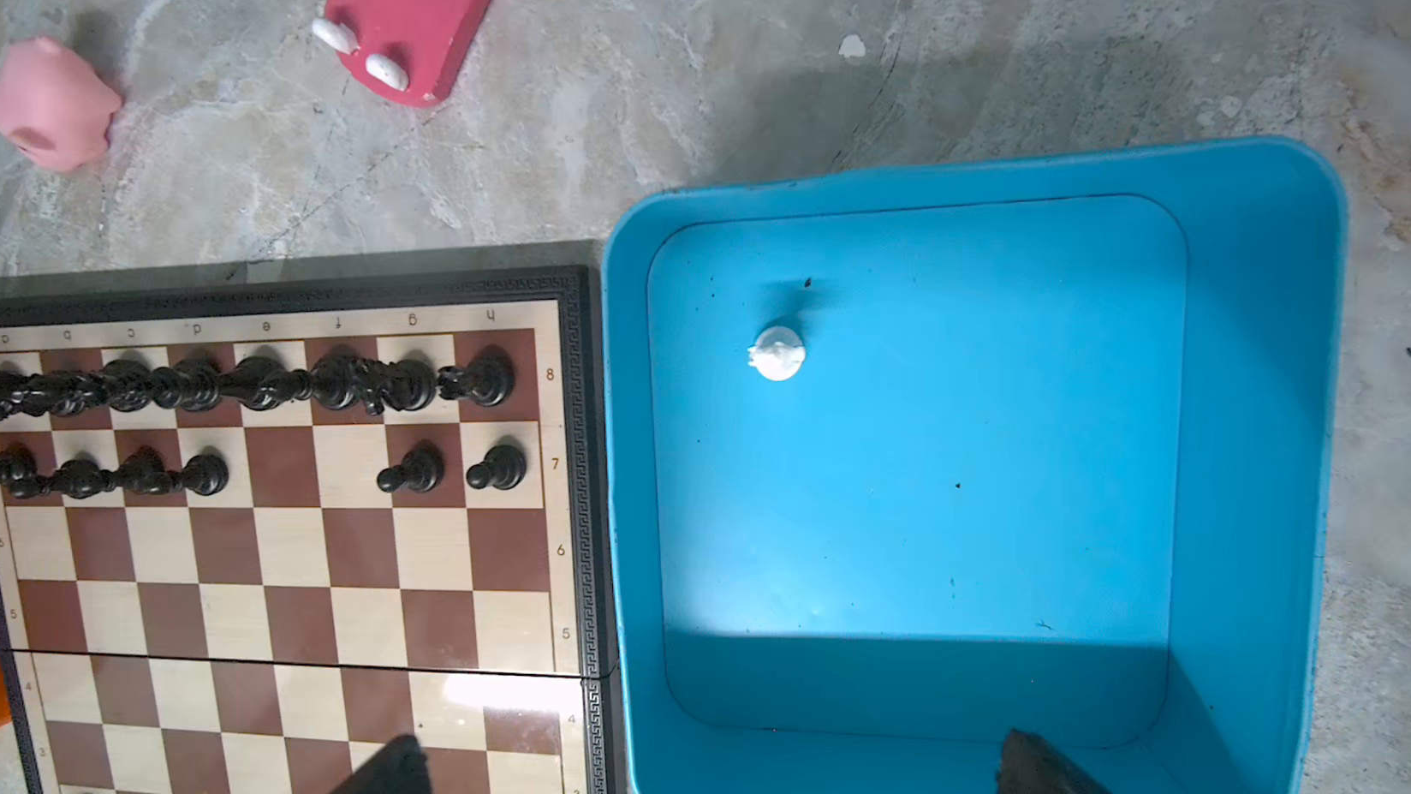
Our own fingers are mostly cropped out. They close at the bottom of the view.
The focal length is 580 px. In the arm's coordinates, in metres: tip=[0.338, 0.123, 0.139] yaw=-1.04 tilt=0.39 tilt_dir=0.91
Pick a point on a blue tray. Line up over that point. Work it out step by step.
Blue tray: at (954, 539)
Spot straight below the gripper: (755, 540)
Offset right in the image: about 0.071 m
Offset up in the image: about 0.003 m
Image right, in the arm's axes = (cos(yaw), sin(yaw)) = (cos(-1.04), sin(-1.04)) = (0.506, -0.862)
Image up, in the arm's axes = (-sin(yaw), cos(yaw)) = (0.862, 0.506)
Move = offset right * image right + offset up * image up = 0.071 * (0.506, -0.862) + 0.003 * (0.862, 0.506) = (0.039, -0.060) m
New position = tip + move = (0.338, 0.123) + (0.039, -0.060) = (0.377, 0.063) m
Distance to move = sqrt(0.039^2 + (-0.060)^2) = 0.072 m
Lined up to begin with (within 0.02 m)? 0.072 >= 0.02, so no
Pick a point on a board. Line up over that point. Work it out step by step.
Board: at (235, 635)
Spot straight below the gripper: (755, 540)
Offset right in the image: about -0.219 m
Offset up in the image: about -0.043 m
Image right, in the arm's axes = (cos(yaw), sin(yaw)) = (cos(-1.04), sin(-1.04)) = (0.506, -0.862)
Image up, in the arm's axes = (-sin(yaw), cos(yaw)) = (0.862, 0.506)
Move = offset right * image right + offset up * image up = -0.219 * (0.506, -0.862) + (-0.043) * (0.862, 0.506) = (-0.148, 0.167) m
New position = tip + move = (0.338, 0.123) + (-0.148, 0.167) = (0.190, 0.290) m
Distance to move = sqrt((-0.148)^2 + 0.167^2) = 0.223 m
Lined up to begin with (within 0.02 m)? 0.223 >= 0.02, so no
